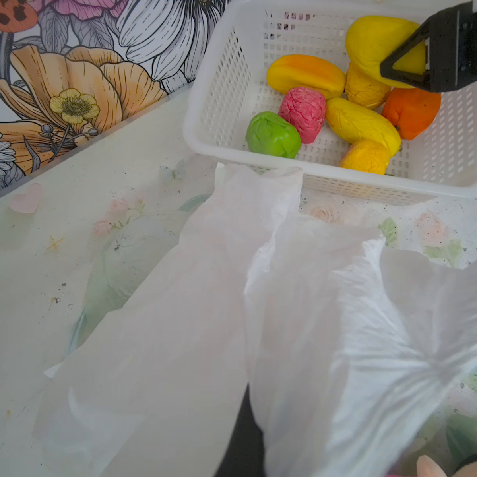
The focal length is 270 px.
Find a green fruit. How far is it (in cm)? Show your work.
Location: (273, 138)
Endpoints: (247, 129), (300, 138)
Apparent size = sqrt((300 - 247)**2 + (138 - 129)**2) = 54 px
Actual size ~ 7.3 cm
Distance = focal length * actual size / apparent size = 270 * 7.3 / 54 = 36.5 cm
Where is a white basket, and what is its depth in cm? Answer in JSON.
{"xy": [442, 163], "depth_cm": 35.0}
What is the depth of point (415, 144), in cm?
41.2
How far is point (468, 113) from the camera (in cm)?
32.7
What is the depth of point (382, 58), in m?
0.331
